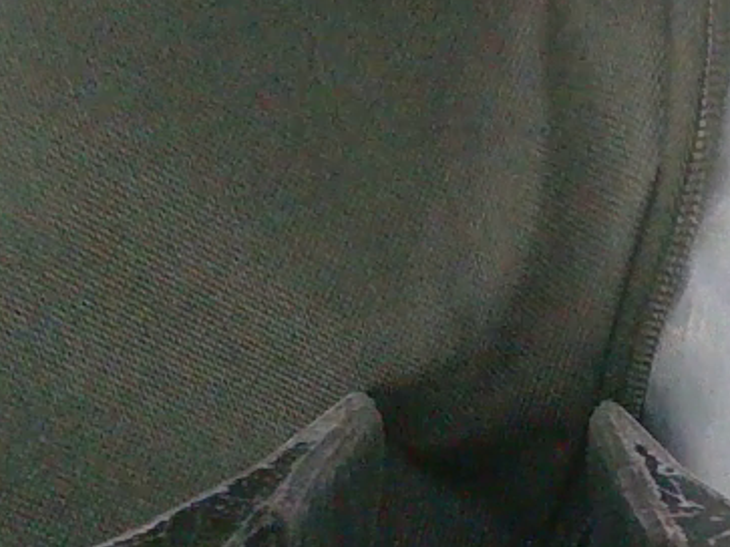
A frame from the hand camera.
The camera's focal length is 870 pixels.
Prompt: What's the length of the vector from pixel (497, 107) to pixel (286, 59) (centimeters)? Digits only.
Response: 3.8

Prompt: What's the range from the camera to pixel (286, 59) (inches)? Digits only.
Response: 6.2

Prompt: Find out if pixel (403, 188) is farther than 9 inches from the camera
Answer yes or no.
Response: no

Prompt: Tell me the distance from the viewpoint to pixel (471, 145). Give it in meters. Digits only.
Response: 0.156

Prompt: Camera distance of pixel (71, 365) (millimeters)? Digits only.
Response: 154

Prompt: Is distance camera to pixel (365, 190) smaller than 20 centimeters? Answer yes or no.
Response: yes

